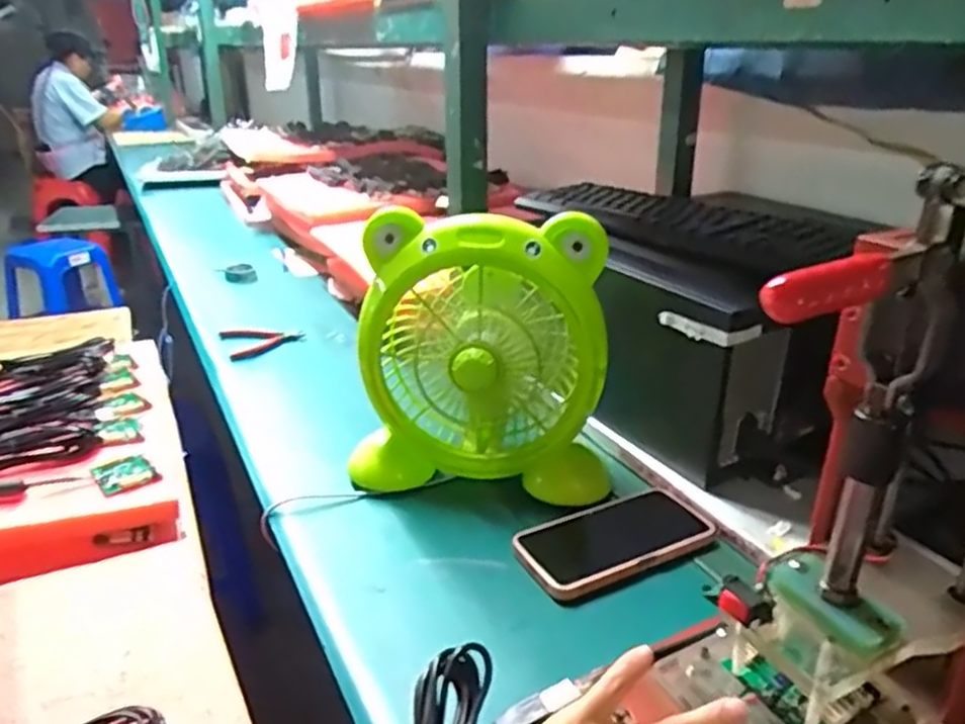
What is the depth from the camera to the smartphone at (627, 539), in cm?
64.7
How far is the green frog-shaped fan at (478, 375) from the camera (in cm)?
74.2
